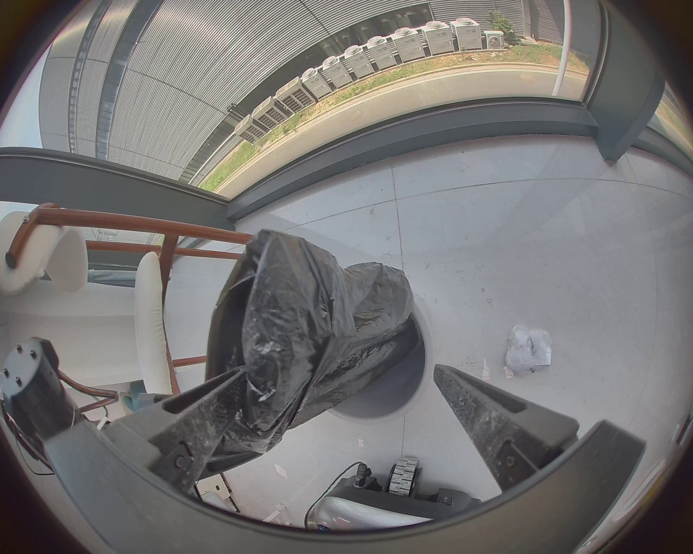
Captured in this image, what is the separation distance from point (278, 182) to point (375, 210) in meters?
0.379

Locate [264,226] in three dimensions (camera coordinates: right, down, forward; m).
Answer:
(-0.325, -0.206, 0.707)

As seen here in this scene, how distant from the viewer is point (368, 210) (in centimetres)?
49.5

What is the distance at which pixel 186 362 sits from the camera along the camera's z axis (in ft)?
1.687

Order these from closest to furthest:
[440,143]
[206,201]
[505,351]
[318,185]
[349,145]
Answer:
[505,351] < [440,143] < [349,145] < [318,185] < [206,201]

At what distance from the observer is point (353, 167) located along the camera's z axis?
51.4 centimetres

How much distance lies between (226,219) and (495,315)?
41.97 inches

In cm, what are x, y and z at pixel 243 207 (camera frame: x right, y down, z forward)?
(-43.0, -29.9, 70.8)

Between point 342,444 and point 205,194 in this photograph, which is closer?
point 342,444

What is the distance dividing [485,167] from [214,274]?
4.039 feet

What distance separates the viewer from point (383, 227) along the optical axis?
1.552 feet

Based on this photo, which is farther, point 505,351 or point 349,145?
point 349,145

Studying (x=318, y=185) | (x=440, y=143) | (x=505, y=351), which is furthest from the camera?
(x=318, y=185)

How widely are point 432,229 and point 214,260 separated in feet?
3.540

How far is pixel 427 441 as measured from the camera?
1.231 ft

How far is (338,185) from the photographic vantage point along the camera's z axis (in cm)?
54.7

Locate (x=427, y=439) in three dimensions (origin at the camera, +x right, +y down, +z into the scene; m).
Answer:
(0.219, 0.428, 0.376)

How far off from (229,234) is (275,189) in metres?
0.325

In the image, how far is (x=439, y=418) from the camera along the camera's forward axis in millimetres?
371

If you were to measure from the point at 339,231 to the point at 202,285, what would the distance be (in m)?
1.023

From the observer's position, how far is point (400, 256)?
1.474ft

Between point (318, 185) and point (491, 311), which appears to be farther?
point (318, 185)

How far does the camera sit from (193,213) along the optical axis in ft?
2.115
